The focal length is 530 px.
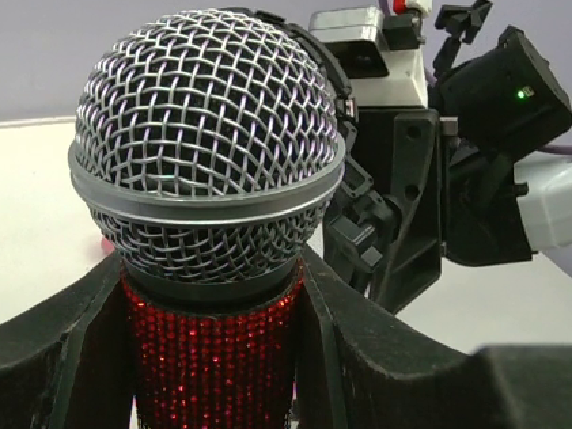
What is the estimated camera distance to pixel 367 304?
0.327 feet

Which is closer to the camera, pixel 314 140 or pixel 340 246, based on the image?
pixel 314 140

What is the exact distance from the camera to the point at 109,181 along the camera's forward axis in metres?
0.085

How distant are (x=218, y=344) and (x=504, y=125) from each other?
293mm

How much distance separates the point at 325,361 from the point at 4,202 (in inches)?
24.19

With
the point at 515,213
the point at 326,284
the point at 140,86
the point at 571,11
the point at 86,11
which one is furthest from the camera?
the point at 571,11

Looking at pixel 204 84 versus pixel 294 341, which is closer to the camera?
pixel 204 84

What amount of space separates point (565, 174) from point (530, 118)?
5.8cm

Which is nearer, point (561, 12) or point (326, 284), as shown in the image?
point (326, 284)

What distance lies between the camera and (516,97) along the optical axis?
329mm

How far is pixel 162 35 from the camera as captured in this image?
0.088 metres

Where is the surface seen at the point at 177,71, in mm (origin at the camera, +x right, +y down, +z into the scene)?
(-18, -23, 84)

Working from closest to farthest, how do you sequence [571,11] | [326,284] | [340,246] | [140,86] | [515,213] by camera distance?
[140,86] < [326,284] < [340,246] < [515,213] < [571,11]

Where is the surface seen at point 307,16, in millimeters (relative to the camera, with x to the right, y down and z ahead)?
(37, -343, 910)

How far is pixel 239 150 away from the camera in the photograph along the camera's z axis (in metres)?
0.084

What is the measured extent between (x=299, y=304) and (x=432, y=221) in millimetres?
216

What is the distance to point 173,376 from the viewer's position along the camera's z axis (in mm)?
107

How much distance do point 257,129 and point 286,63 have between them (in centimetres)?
1.5

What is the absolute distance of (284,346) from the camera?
0.114m

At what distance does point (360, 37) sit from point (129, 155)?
0.215 meters

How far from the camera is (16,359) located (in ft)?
0.225

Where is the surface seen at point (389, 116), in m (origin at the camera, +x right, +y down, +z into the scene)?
(0.057, -0.055, 0.301)

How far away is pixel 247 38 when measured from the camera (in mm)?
91
